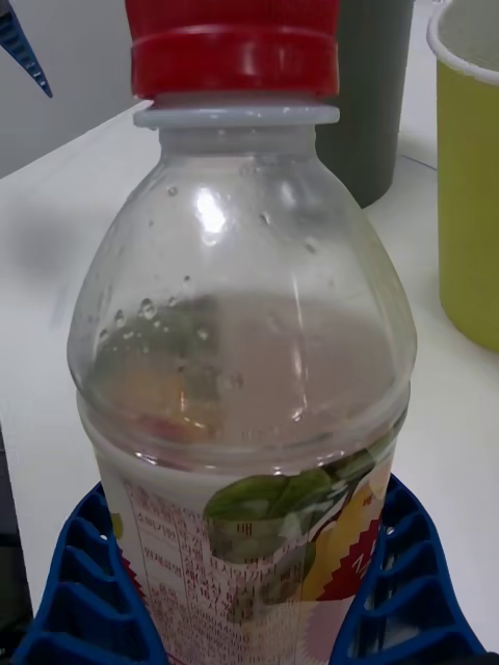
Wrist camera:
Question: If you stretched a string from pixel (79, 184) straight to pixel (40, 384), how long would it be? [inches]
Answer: About 17.5 in apart.

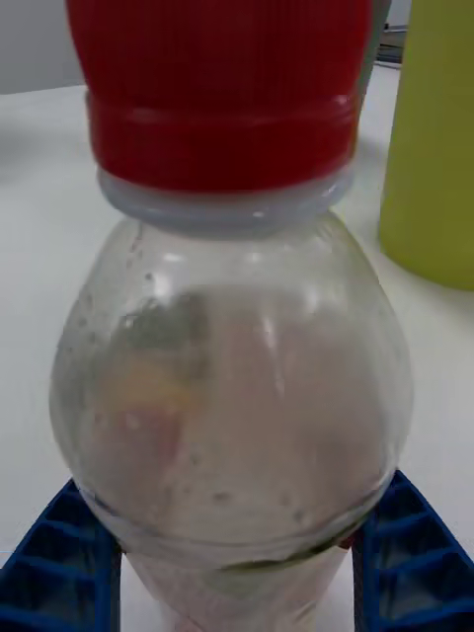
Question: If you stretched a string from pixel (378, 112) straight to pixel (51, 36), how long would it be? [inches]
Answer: About 28.7 in apart.

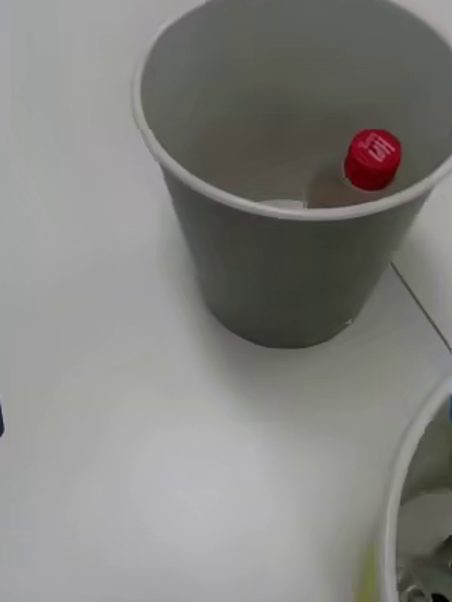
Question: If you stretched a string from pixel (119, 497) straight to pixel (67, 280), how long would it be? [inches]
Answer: About 7.6 in apart.

